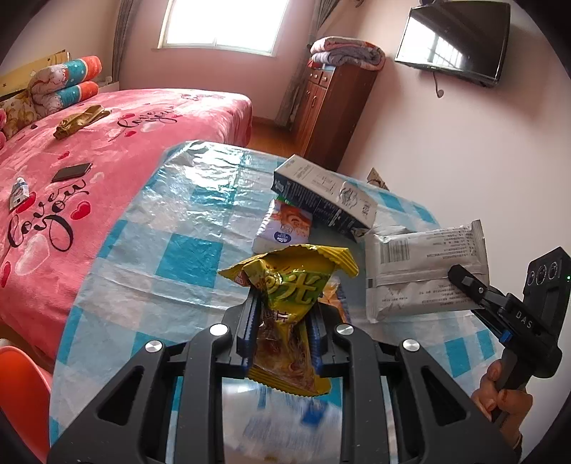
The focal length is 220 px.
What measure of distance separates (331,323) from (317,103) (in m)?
1.71

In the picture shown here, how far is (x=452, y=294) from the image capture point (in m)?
0.15

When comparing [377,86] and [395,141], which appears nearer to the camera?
[395,141]

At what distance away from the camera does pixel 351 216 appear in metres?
0.24

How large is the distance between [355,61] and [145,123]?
1.29 m

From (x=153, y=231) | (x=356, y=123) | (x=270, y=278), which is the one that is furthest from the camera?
(x=356, y=123)

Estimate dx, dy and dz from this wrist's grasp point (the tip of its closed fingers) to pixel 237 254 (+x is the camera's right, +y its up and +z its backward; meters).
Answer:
(-0.045, 0.013, -0.087)

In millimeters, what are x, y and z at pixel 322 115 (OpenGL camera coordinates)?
(285, 841, -1392)

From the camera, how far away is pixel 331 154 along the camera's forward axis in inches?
63.72

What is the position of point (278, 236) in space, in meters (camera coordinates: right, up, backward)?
(-0.004, -0.003, -0.216)

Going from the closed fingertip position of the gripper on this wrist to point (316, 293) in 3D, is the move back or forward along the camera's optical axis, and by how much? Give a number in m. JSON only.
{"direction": "back", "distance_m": 0.039}

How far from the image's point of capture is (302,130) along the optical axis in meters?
1.77

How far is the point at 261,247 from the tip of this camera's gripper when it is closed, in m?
0.09

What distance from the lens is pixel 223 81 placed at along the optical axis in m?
2.01

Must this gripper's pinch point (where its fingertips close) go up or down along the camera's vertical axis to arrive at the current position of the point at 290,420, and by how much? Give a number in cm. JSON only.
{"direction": "down", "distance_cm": 8.9}

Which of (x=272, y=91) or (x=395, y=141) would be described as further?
(x=272, y=91)

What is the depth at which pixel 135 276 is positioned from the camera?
16.2 cm

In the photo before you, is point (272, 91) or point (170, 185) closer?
point (170, 185)

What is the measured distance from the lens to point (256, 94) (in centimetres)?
216.8

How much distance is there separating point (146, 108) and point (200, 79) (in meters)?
1.66

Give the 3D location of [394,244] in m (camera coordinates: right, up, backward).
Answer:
(0.115, -0.011, -0.204)

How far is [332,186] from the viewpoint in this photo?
25.5 cm

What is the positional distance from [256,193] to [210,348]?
0.26 meters

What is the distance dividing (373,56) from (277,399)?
5.598 ft

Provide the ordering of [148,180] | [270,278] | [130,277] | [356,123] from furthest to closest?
[356,123]
[148,180]
[130,277]
[270,278]

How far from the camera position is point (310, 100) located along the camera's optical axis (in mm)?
1649

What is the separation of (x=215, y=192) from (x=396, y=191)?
96.1 centimetres
